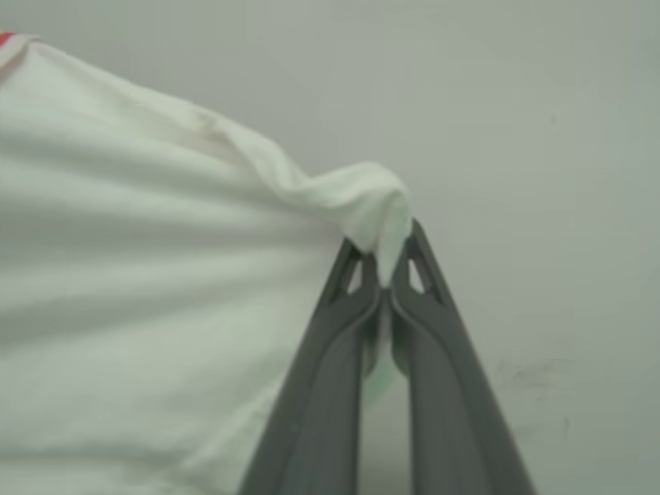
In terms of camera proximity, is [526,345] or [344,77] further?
[526,345]

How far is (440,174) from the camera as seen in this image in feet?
1.385

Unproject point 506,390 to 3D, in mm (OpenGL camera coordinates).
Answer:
(196, -159, -539)

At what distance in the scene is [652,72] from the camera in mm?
362

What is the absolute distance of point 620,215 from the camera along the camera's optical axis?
42.7 centimetres

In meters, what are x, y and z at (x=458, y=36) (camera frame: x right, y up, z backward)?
(0.101, 0.168, -0.365)

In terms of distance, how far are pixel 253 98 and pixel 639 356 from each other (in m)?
0.479

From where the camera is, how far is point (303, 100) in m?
0.400

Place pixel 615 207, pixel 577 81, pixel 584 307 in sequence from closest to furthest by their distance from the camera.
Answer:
1. pixel 577 81
2. pixel 615 207
3. pixel 584 307

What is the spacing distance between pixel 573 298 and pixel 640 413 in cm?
19.9

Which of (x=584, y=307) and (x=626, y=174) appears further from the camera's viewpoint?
(x=584, y=307)

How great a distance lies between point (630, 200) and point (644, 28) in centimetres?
15.3

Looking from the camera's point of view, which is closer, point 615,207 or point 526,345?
point 615,207

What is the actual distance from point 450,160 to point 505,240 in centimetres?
9.8

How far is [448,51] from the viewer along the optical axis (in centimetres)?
37.1

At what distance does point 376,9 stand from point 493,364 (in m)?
0.377

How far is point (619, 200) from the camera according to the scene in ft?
1.377

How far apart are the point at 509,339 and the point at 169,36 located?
1.405ft

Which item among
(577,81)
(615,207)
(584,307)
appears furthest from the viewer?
(584,307)

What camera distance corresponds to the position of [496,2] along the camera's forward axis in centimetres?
34.9

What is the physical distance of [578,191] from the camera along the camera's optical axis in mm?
419

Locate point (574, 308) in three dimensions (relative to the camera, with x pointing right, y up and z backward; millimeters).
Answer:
(250, -63, -481)

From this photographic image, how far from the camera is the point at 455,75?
1.243 feet
